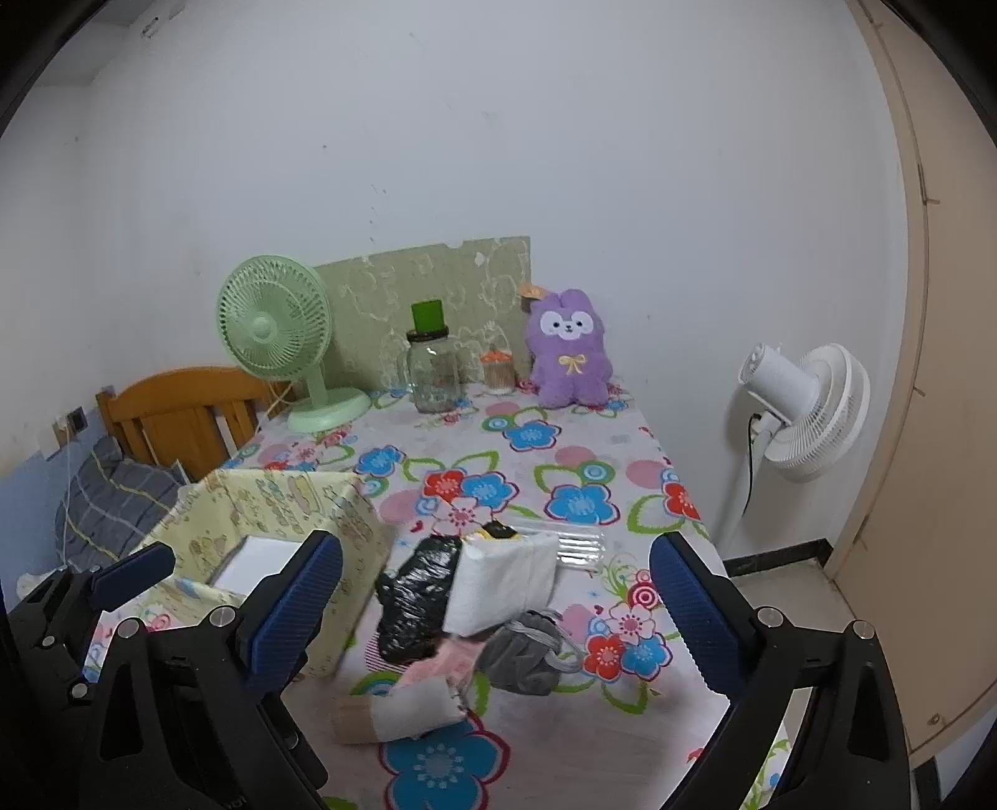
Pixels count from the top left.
<question>After rotating this photo by 180 degrees, is the white floor fan to the left or right of the purple plush bunny? Answer in JSON.</question>
<answer>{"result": "left"}</answer>
<question>If the camera pans steadily, which direction, right or left, makes the white floor fan drop out of view soonest? Answer in JSON.</question>
<answer>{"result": "left"}</answer>
<question>With y measured upward from the image's bottom edge, is the y of the purple plush bunny greater than the y of the grey drawstring pouch? Answer in JSON.</question>
<answer>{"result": "yes"}</answer>
<question>Of the purple plush bunny and the pink packet at column 455, row 659, is the purple plush bunny the one that isn't nearer the camera? Answer in JSON.</question>
<answer>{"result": "yes"}</answer>
<question>To fill a windowsill from end to end, which would you need a greater number of, the grey drawstring pouch or the purple plush bunny? Answer in JSON.</question>
<answer>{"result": "the grey drawstring pouch"}</answer>
<question>If this photo were converted to a disparity image with closer points shown lighter, which would be darker, the pink packet at column 455, row 659 or the white floor fan? Answer in JSON.</question>
<answer>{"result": "the white floor fan"}</answer>
